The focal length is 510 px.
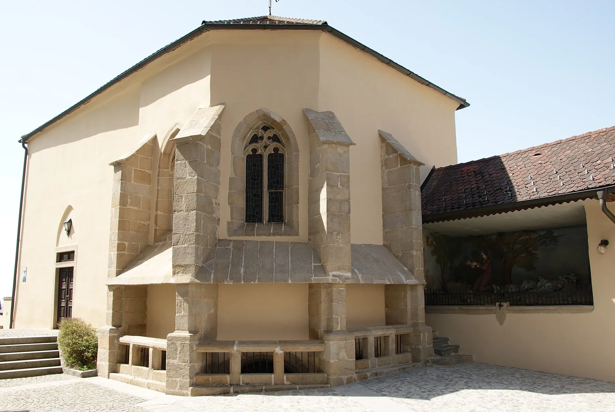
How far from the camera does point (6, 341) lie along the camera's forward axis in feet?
38.1

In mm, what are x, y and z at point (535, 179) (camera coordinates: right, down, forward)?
(4760, -558, 10638)

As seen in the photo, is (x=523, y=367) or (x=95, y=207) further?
(x=95, y=207)

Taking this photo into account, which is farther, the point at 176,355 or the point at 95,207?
the point at 95,207

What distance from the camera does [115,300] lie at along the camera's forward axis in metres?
10.7

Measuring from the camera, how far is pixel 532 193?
10.2 meters

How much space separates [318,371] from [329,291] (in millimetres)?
1438

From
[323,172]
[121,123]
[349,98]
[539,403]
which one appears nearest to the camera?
[539,403]

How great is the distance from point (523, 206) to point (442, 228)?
9.29 feet

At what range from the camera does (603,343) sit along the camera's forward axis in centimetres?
955

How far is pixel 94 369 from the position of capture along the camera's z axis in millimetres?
10817

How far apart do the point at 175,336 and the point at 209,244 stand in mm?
1699

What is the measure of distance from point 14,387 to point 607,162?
39.5 ft

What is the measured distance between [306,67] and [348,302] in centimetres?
491

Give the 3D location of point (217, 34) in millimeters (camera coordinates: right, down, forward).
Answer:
(-1829, -3495, 10372)

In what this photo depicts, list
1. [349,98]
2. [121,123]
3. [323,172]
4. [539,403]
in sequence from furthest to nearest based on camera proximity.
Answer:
[121,123] > [349,98] > [323,172] > [539,403]

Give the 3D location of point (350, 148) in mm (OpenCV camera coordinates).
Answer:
(937, -1247, 11016)

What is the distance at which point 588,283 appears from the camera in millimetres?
10388

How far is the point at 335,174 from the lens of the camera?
956 cm

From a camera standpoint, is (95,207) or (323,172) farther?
(95,207)

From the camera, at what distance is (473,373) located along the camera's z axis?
10078mm

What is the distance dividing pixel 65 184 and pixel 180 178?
25.3 ft

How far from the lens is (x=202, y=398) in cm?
844
